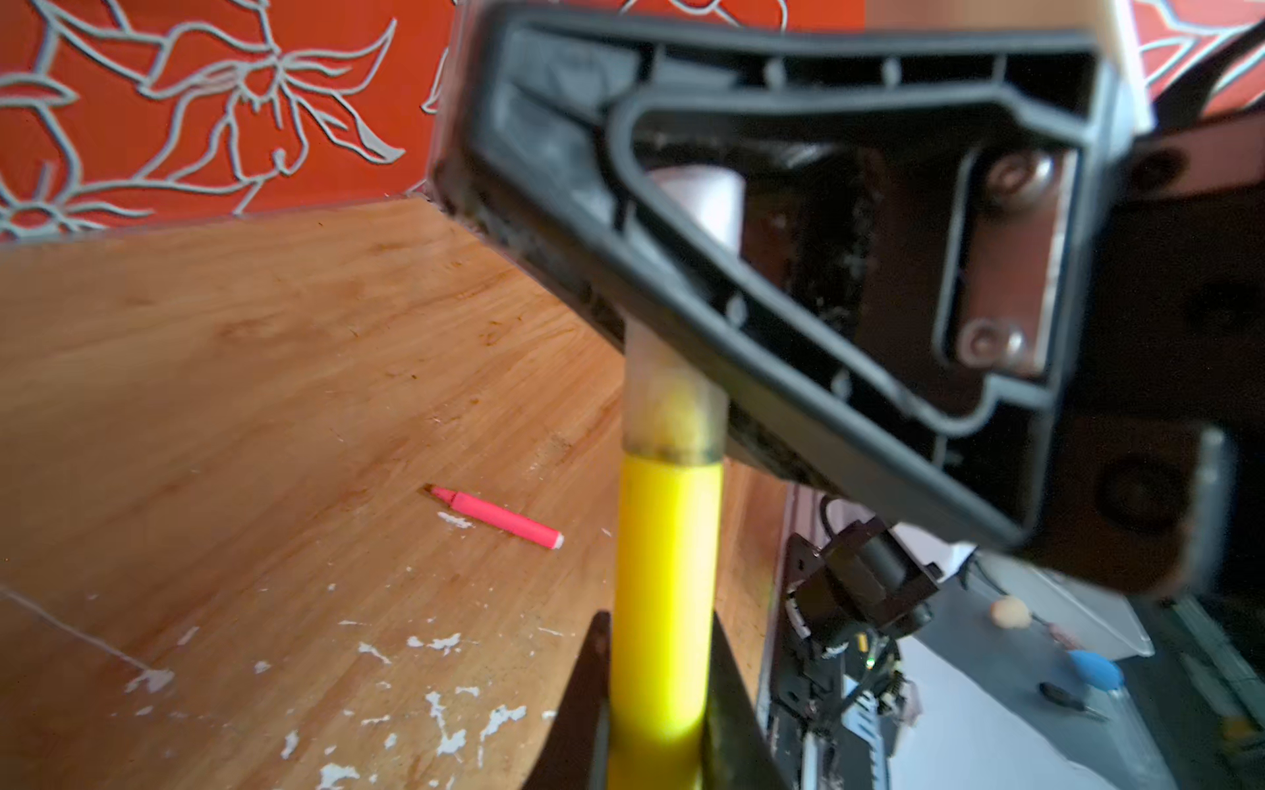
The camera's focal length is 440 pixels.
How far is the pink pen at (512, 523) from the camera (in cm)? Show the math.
Real span ≈ 12.3 cm
Edges: (426, 488), (562, 543)
Span in the image = √((562 - 426)² + (543 - 488)²) = 147 px
Distance = focal length · real span / span in the image = 440 · 12.3 / 147 = 36.8 cm
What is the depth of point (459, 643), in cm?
31.2
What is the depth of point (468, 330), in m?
0.546
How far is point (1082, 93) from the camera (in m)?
0.061
